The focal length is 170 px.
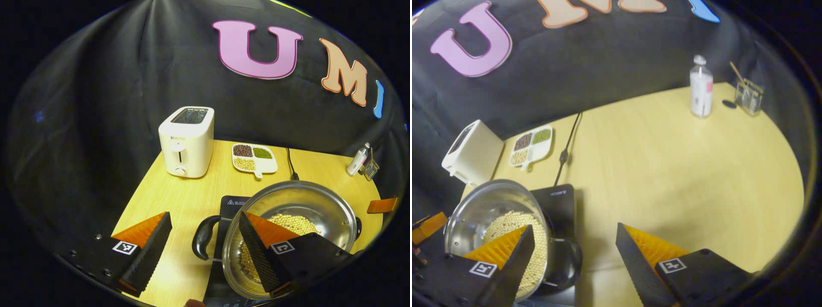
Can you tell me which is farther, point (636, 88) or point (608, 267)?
point (636, 88)

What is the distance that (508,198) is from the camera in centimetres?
22.2

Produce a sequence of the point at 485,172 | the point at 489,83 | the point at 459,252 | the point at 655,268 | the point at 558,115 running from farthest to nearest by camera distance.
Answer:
the point at 558,115 → the point at 485,172 → the point at 489,83 → the point at 459,252 → the point at 655,268

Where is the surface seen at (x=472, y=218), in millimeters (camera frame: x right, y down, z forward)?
(-272, 146, 197)

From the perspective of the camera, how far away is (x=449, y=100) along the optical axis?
31.9 cm

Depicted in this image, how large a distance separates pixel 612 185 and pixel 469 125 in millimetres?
578

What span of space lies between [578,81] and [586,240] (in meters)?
0.465

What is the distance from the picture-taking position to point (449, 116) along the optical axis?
1.200 feet

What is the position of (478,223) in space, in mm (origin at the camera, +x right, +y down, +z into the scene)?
(-263, 160, 203)

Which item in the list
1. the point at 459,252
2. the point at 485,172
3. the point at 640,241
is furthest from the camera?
the point at 485,172

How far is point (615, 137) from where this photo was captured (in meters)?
0.431

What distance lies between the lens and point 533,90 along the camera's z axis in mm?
417

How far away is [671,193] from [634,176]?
0.088 metres

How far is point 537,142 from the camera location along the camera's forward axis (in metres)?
0.471

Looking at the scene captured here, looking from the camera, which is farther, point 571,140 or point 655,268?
point 571,140

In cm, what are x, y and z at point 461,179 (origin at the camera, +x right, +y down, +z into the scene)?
(-46.9, 8.9, 31.9)

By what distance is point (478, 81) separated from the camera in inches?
12.69

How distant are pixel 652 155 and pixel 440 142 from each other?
887 millimetres

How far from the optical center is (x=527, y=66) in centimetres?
34.6

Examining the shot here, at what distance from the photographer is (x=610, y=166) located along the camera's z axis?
1.213ft

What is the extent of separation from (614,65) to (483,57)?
1.293 ft

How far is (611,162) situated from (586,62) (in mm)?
319
